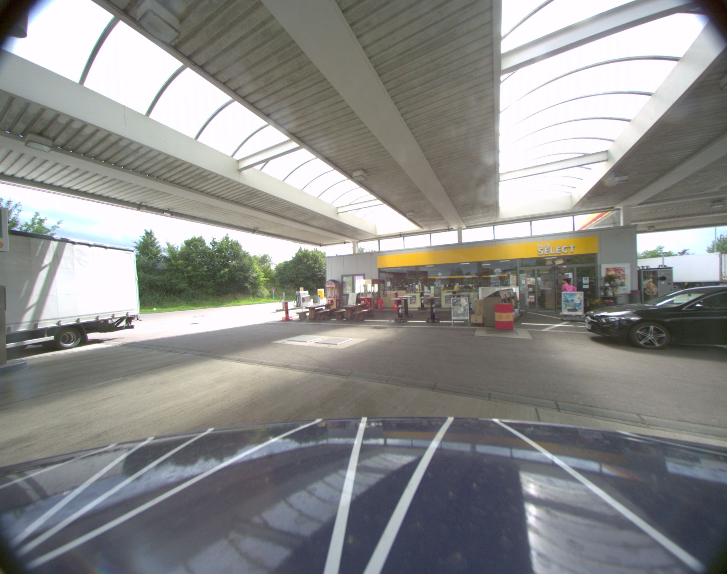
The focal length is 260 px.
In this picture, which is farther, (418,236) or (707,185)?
(418,236)

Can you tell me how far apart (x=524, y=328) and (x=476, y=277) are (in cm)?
1331

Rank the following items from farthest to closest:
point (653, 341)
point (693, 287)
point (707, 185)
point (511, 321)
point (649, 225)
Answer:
point (693, 287) > point (649, 225) > point (707, 185) > point (511, 321) > point (653, 341)

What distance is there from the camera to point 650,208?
11680 mm

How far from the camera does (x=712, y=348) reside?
5553 millimetres

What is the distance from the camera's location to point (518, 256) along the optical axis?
531 inches

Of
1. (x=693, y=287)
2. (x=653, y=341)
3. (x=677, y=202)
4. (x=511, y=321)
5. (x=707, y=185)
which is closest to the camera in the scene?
(x=653, y=341)

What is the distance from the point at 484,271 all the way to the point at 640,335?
16612 mm

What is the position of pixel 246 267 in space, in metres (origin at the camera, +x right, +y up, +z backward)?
(-14.97, 2.83, -32.18)

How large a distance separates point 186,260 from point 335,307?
2178cm

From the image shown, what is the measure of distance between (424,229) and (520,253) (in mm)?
5309

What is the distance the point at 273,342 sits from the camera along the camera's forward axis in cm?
881

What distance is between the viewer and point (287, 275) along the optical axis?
130 ft

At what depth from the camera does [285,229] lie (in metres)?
13.9

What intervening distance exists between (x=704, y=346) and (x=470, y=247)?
994cm

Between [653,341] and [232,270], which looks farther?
[232,270]

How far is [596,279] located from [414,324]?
354 inches

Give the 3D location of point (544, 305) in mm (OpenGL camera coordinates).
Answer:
(10819, -966, -15376)

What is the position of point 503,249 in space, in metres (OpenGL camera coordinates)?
(7.48, 2.21, -13.81)

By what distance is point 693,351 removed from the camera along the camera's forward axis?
5.94 m

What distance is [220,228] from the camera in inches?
503

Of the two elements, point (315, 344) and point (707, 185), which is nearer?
point (315, 344)

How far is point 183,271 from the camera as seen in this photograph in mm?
27602
